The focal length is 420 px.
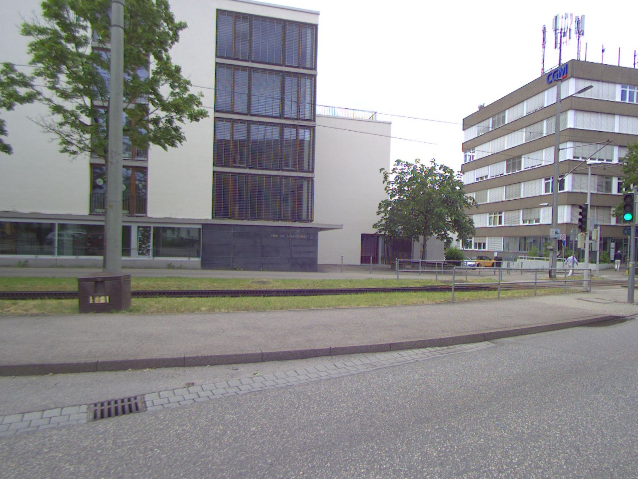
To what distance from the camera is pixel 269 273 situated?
714 inches

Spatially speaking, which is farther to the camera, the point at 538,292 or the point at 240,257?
the point at 240,257

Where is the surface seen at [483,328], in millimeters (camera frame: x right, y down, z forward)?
(2986, 1540, 7388)

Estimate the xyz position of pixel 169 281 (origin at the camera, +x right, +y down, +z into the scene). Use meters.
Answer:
(-5.00, 1.35, 14.24)

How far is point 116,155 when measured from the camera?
9.12 m

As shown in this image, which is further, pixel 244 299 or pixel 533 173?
pixel 533 173

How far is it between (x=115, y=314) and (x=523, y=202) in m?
52.4

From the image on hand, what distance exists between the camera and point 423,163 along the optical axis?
2970 centimetres

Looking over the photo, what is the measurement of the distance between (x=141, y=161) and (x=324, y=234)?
14748 mm

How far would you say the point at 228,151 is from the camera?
22224 millimetres

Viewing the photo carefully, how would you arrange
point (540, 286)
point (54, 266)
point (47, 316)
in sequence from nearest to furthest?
point (47, 316)
point (540, 286)
point (54, 266)

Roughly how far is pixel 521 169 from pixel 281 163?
39.9 m

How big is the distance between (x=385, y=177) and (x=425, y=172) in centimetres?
469

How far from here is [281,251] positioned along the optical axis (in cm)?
2146

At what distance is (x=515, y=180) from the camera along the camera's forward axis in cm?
5262

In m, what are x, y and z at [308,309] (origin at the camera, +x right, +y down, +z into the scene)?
(-0.21, 1.40, 8.59)

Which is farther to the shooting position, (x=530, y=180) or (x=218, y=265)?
(x=530, y=180)

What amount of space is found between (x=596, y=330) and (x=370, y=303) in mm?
4644

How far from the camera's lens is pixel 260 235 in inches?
836

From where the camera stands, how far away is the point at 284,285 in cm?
1493

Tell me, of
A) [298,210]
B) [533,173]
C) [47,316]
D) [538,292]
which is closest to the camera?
[47,316]

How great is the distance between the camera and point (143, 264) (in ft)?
65.1

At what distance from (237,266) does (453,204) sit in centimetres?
1432
